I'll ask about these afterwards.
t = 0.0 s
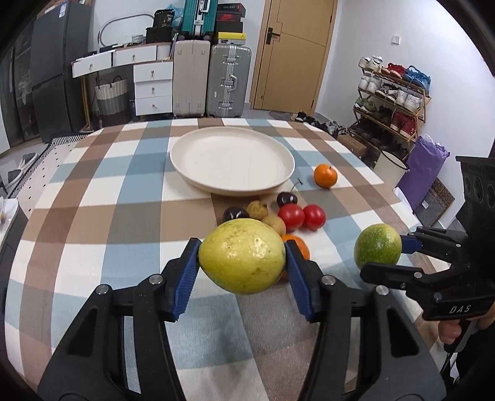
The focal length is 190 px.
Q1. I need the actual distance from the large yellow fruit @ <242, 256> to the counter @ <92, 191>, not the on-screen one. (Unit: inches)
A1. 12.0 in.

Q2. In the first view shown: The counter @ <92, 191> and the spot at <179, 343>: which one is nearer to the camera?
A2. The spot at <179, 343>.

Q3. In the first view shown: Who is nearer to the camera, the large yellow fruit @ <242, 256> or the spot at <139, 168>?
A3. The large yellow fruit @ <242, 256>.

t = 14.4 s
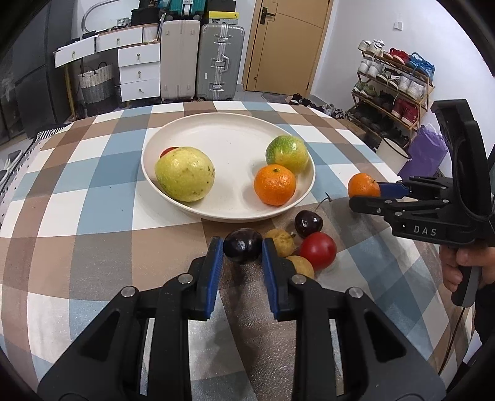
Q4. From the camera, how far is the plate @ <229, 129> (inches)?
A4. 12.6 in.

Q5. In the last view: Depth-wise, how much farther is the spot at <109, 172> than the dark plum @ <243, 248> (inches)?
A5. 4.2 in.

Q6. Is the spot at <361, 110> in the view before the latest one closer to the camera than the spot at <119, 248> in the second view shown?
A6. Nope.

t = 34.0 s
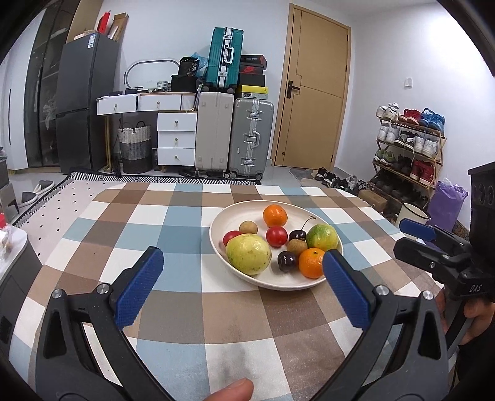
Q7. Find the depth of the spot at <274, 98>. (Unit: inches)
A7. 91.4 in.

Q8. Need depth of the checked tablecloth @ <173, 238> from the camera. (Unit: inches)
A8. 12.5 in.

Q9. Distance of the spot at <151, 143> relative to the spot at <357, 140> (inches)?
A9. 110.7 in.

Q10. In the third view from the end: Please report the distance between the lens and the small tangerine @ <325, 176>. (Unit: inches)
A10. 13.5 in.

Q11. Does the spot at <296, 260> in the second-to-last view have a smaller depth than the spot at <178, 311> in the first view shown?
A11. Nope.

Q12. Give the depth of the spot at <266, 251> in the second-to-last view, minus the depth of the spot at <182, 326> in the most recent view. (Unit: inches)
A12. -2.6 in.

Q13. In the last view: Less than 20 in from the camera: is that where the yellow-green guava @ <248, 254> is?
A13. Yep.

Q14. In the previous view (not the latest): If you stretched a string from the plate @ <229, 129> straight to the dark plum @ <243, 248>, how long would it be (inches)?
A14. 9.8 in.

